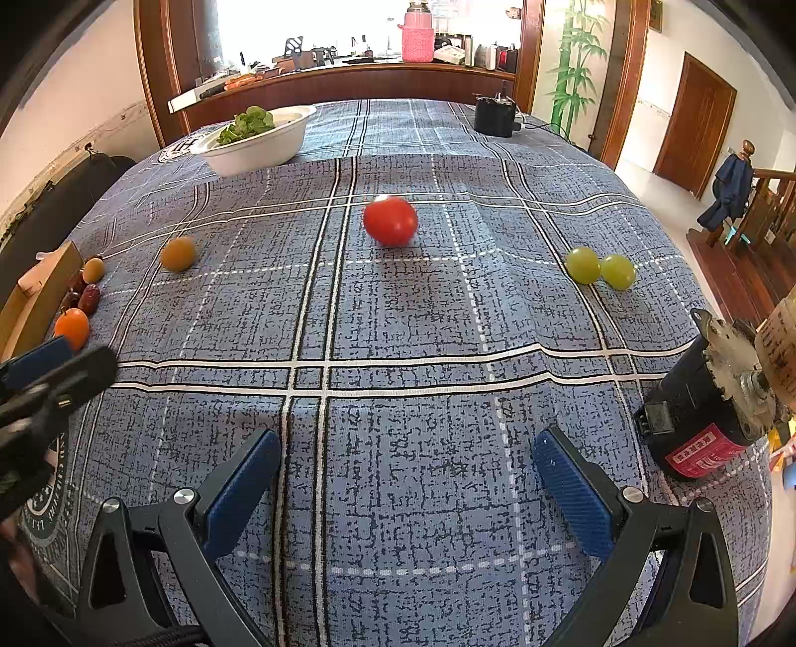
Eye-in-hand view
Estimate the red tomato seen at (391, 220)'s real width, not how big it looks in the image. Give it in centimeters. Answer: Roughly 3.1 cm.
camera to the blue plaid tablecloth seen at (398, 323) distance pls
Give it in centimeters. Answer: Maybe 14.6 cm.
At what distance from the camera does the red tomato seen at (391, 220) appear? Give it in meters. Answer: Its depth is about 0.160 m.
